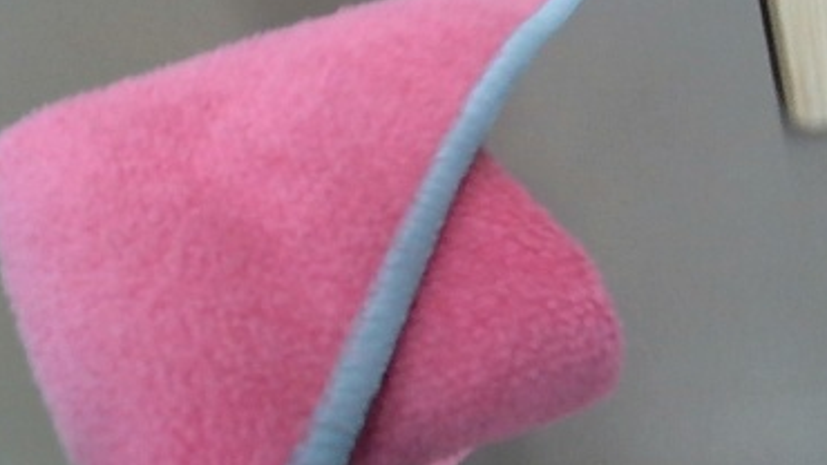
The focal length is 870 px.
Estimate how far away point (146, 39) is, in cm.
39.2
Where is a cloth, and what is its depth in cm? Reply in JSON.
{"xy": [246, 278], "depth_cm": 12.1}
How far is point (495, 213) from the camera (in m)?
0.130
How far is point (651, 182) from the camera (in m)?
0.341
